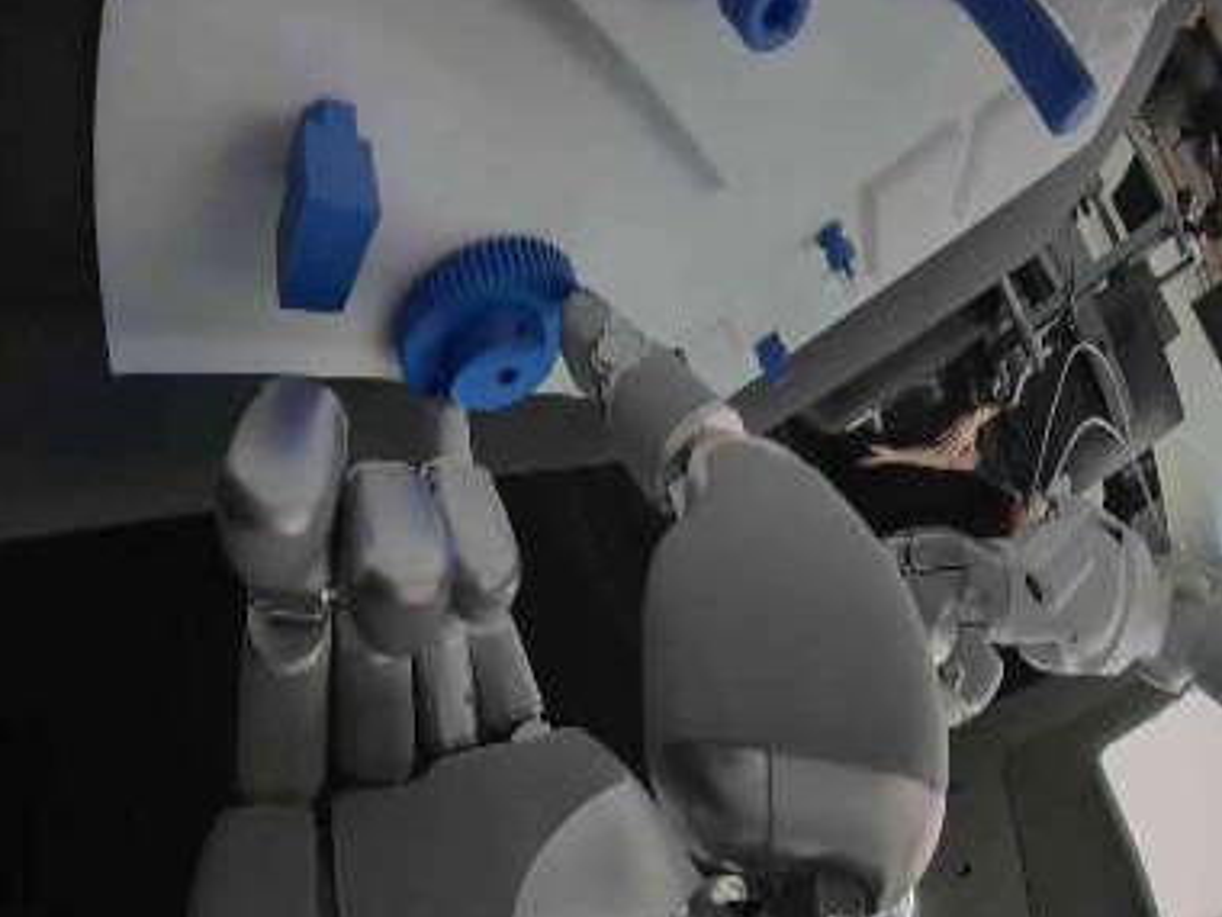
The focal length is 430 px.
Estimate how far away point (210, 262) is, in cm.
7.5
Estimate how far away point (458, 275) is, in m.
0.11
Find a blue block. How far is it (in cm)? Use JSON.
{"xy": [329, 204], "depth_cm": 5.4}
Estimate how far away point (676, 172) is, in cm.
11.1
